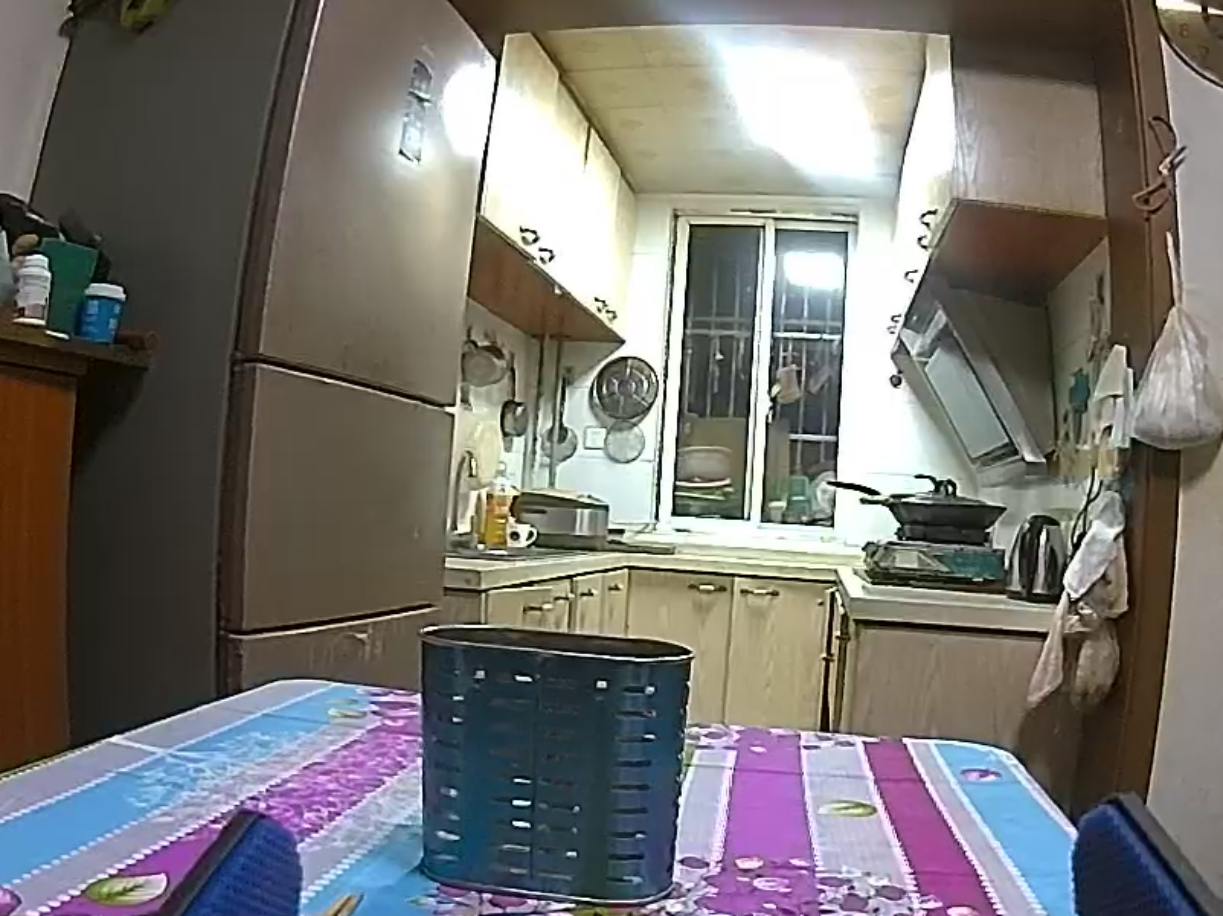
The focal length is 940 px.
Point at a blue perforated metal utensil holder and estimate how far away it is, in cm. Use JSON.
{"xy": [551, 743], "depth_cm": 48.2}
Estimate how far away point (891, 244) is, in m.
3.766
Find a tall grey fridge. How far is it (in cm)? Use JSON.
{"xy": [272, 185], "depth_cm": 107.2}
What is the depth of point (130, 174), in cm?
114.8
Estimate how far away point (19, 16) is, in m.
1.069
